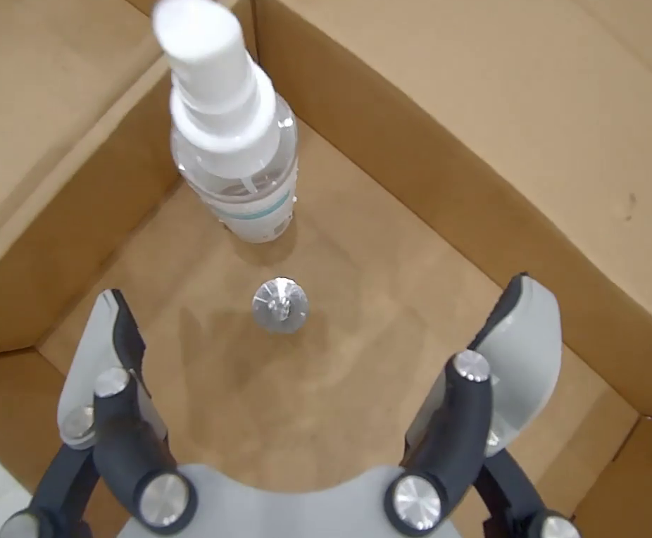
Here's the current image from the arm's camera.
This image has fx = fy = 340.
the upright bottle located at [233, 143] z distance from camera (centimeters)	8.5
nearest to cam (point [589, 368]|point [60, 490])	point [60, 490]
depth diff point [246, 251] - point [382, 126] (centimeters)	3.2
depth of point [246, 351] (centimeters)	19.0
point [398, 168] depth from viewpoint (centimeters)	18.1
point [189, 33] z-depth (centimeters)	5.9
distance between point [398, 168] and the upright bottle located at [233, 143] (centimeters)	11.6
